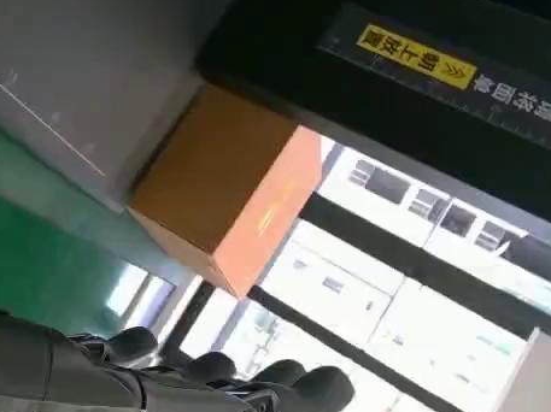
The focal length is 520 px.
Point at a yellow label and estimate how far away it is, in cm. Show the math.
Position in the image: (402, 49)
Opposite edges: (362, 33), (471, 79)
Size in pixels = √((471 - 362)² + (79 - 33)²) = 118 px
Actual size ≈ 9.4 cm
Distance from the camera = focal length · actual size / size in pixels = 520 · 9.4 / 118 = 41.4 cm
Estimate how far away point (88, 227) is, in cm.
50.2
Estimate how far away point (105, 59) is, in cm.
36.6
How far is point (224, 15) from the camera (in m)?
0.466
